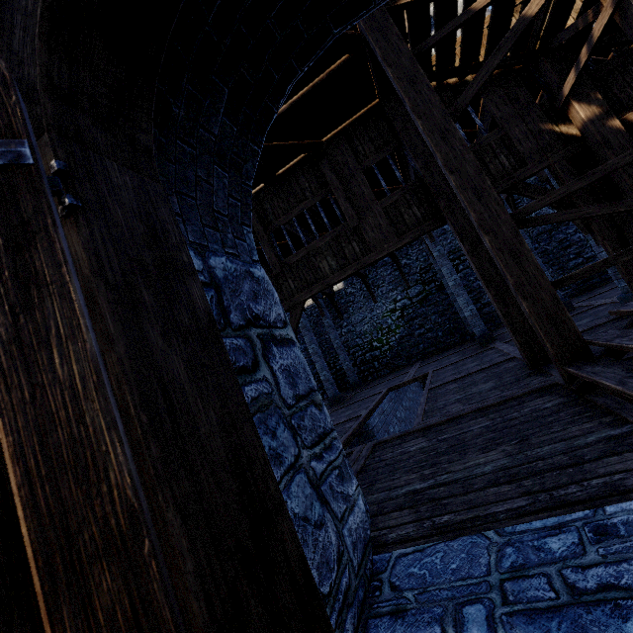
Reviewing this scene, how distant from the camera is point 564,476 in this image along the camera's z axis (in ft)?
7.34

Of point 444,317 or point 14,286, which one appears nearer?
point 14,286

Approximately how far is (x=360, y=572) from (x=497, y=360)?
6.62 metres

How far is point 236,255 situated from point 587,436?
10.4ft

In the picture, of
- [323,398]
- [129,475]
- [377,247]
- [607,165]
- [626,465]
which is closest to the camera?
[129,475]

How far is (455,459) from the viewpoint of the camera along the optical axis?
10.7ft

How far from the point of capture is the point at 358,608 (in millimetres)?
1748

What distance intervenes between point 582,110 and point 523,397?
4.54 meters

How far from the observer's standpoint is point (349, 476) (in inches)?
91.7

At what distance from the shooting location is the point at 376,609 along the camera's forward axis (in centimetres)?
175

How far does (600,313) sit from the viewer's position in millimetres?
7633

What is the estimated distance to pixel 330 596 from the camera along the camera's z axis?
1.58 meters

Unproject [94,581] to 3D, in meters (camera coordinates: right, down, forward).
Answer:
(-0.31, 0.37, 0.44)

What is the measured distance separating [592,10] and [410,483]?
6096mm

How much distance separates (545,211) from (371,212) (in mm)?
13557

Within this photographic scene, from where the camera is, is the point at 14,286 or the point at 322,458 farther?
the point at 322,458

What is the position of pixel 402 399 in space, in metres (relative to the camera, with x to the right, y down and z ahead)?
(3.18, 3.07, 11.75)

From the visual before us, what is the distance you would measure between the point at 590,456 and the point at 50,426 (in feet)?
10.4

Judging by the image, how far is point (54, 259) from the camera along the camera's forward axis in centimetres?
56

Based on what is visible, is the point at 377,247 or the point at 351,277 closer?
the point at 377,247

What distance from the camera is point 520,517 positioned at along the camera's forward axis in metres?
2.02

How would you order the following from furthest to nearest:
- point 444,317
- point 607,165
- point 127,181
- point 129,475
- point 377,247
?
point 444,317
point 377,247
point 607,165
point 127,181
point 129,475

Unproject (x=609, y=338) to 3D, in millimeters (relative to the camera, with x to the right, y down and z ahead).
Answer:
(2912, 221, 3143)
